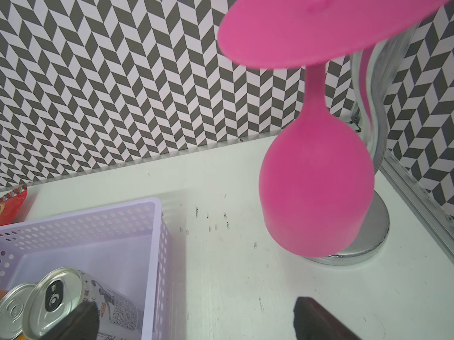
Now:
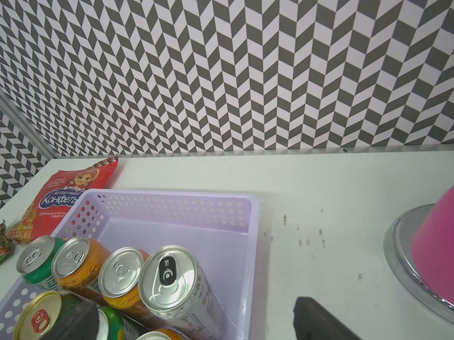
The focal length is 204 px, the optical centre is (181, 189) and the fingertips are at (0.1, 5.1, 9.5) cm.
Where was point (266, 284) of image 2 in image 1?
[184, 275]
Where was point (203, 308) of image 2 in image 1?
[102, 320]
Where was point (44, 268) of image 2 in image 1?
out of view
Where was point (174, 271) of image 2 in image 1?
[61, 294]
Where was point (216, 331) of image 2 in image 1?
[134, 336]
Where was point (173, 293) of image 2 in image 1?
[59, 316]
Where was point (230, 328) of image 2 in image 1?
[142, 328]
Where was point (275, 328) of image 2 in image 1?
[194, 313]
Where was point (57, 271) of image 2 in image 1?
out of view
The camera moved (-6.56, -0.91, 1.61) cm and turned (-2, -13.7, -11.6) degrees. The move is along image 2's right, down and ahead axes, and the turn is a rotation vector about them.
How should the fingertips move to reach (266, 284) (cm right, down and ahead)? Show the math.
In image 1: (184, 275)
Lens distortion: small
With the camera's turn undone = (184, 275) rotated by (2, 13.7, 11.6) degrees = (216, 272)
Shift in x = 216 - 266 = -50 px
Pixels from centre = 216 - 181 = 35 px
Depth = (focal length * move right - pixels from centre * move ahead) / shift = (204 * (-6.56) - 35 * 1.61) / (-50) = (-1338.24 - 56.35) / (-50) = -1394.59 / (-50) = 27.9 cm
Right of the camera ~ 11.5 cm
Down from the camera ~ 12.1 cm
From the fingertips = (right, down, depth) - fingertips = (11.5, 12.1, 27.9) - (0.1, 5.1, 9.5) = (11.4, 7.0, 18.4) cm
Between the fingers? no
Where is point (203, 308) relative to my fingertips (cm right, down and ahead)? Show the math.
In image 1: (102, 320)
Lens distortion: small
With the camera's turn undone = (102, 320) rotated by (2, 13.7, 11.6) degrees = (134, 289)
Shift in x = 134 - 203 = -69 px
Pixels from centre = 134 - 181 = -47 px
Depth = (focal length * move right - pixels from centre * move ahead) / shift = (204 * (-6.56) - (-47) * 1.61) / (-69) = (-1338.24 - (-75.67)) / (-69) = -1262.57 / (-69) = 18.3 cm
Right of the camera ~ 1.9 cm
Down from the camera ~ 10.0 cm
From the fingertips = (right, down, depth) - fingertips = (1.9, 10.0, 18.3) - (0.1, 5.1, 9.5) = (1.8, 4.9, 8.8) cm
Between the fingers? no
